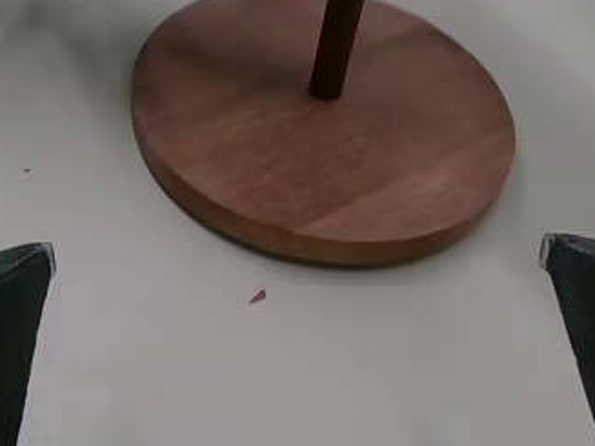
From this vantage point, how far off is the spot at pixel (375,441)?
About 19.4 cm.
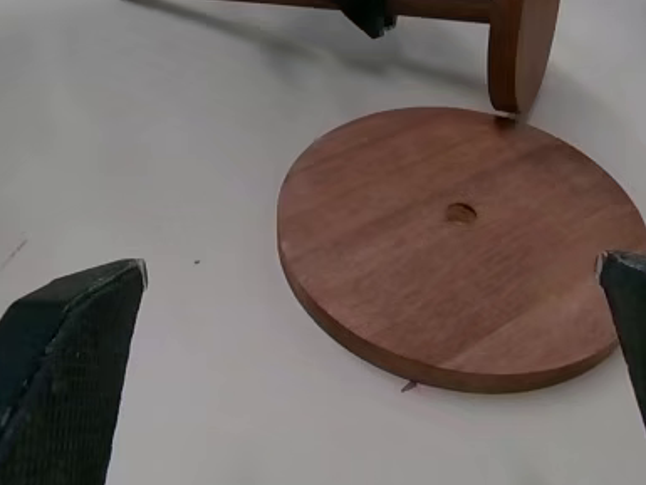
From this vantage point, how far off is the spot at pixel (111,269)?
About 9.2 cm.
